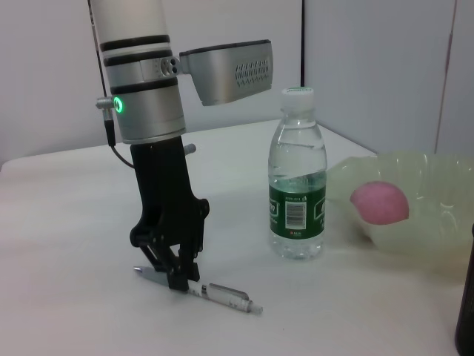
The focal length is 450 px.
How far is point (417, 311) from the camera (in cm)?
40.8
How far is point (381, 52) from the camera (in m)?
0.70
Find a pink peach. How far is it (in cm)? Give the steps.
Pixel: (379, 202)
Opposite edges: (357, 210), (404, 195)
Size in pixels = sqrt((404 - 357)**2 + (210 - 195)**2) = 49 px
Physical size ~ 5.6 cm
Distance = focal length * physical size / size in pixels = 450 * 5.6 / 49 = 51.4 cm
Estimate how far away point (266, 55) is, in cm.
39.7
